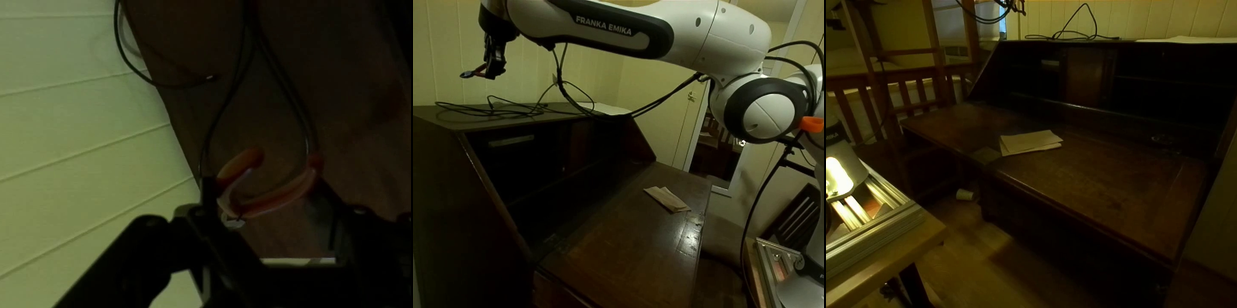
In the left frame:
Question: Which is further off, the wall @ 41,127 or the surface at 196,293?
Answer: the surface at 196,293

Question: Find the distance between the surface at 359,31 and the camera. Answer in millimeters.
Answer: around 231 mm

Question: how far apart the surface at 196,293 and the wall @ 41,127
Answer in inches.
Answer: around 10.8 in

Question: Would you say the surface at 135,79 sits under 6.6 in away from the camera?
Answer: nope

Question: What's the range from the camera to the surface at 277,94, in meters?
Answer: around 0.297 m

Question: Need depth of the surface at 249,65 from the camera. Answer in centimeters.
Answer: around 30.8 cm

